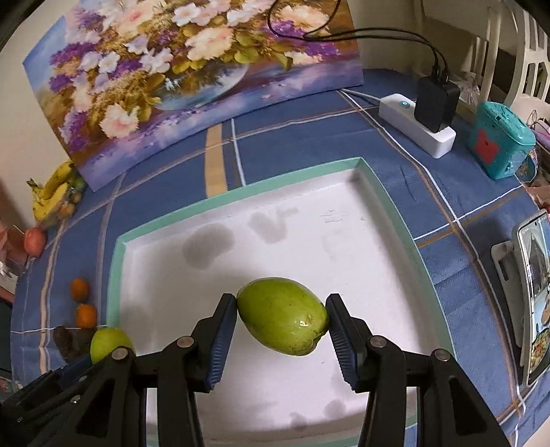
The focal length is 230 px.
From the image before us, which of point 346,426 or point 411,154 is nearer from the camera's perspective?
point 346,426

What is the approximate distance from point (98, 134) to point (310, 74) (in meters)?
0.386

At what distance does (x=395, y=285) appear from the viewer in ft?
0.522

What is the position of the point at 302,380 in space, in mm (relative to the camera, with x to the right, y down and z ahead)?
(21, 116, 137)

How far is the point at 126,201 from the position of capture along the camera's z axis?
0.985 ft

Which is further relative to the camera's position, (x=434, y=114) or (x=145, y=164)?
(x=145, y=164)

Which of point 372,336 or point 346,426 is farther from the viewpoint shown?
point 346,426

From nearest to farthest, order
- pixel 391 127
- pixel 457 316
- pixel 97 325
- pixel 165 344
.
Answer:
pixel 457 316, pixel 165 344, pixel 97 325, pixel 391 127

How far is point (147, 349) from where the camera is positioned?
0.171 m

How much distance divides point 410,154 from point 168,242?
29.9cm

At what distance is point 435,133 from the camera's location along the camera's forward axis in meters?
0.207

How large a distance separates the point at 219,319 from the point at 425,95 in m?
0.286

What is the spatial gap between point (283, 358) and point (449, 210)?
0.688 feet

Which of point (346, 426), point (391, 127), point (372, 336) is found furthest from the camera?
point (391, 127)

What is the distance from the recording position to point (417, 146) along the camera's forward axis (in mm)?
236

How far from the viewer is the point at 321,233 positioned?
19.9 centimetres

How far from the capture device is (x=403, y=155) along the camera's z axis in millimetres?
227

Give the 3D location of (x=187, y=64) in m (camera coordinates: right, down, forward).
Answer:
(-0.135, -0.249, 0.267)

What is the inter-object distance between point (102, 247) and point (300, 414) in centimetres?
32.7

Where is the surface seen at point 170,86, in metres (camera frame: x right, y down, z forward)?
(-0.165, -0.222, 0.284)

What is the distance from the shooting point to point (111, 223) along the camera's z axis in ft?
0.932

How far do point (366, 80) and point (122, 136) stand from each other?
460 millimetres

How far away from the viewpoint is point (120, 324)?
17.9 cm
